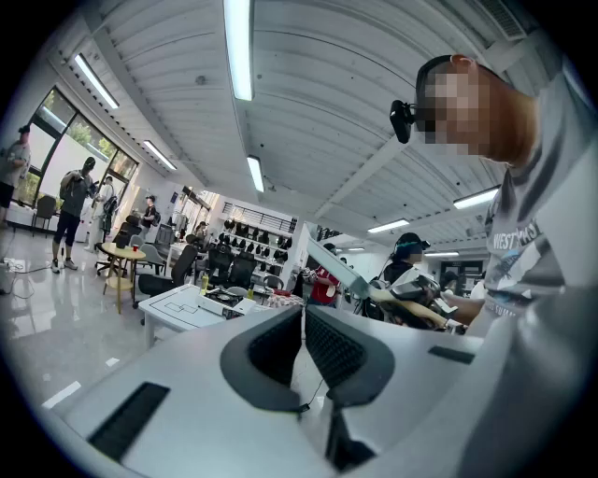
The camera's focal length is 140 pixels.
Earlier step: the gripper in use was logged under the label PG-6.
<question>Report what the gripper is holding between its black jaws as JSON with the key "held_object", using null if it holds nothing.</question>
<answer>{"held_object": null}</answer>
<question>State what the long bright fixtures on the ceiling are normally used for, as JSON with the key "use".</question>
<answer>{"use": "lighting the room"}</answer>
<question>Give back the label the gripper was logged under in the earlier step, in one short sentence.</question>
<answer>The gripper was logged under the label PG-6.</answer>
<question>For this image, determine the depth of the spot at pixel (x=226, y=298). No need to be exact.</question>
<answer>Somewhere near 0.9 metres.</answer>
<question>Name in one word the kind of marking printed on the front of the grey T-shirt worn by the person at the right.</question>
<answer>Lettering</answer>
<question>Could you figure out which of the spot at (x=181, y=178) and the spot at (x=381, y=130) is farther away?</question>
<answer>The spot at (x=181, y=178) is further.</answer>
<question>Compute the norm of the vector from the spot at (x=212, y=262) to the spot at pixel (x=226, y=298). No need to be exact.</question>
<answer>Straight line: 2.1 metres.</answer>
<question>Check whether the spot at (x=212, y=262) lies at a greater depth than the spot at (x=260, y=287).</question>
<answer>no</answer>
